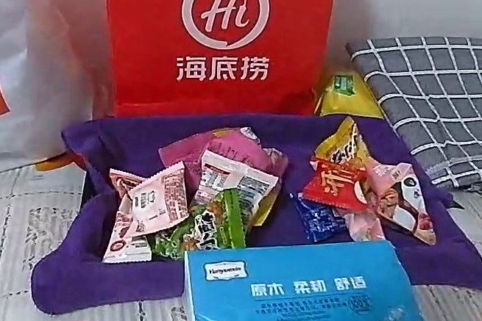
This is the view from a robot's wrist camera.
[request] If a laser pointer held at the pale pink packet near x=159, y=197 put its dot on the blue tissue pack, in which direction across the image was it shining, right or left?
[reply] right
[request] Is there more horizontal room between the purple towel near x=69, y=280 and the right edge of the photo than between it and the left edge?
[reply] yes
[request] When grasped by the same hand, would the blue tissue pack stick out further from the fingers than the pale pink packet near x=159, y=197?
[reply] yes
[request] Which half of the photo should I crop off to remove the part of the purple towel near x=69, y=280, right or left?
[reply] left
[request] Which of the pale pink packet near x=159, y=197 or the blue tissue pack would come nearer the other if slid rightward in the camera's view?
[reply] the pale pink packet
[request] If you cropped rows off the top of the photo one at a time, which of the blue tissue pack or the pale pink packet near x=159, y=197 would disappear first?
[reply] the pale pink packet
